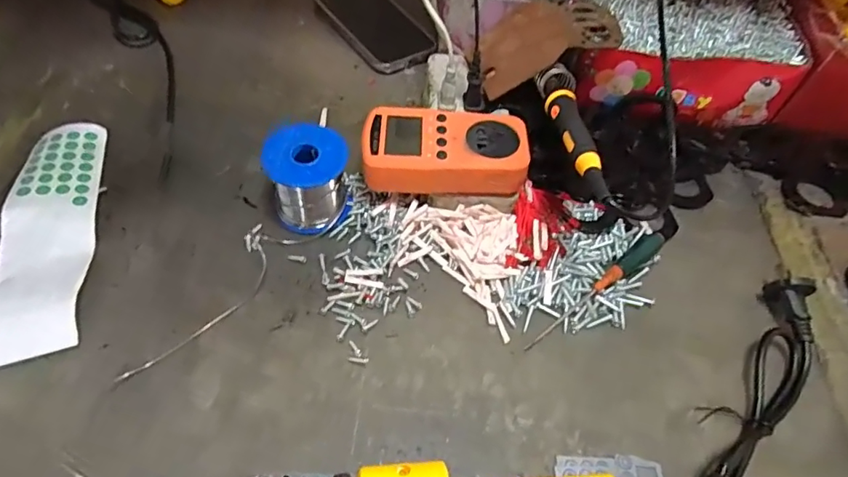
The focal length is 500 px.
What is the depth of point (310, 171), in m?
0.367
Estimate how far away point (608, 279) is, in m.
0.381
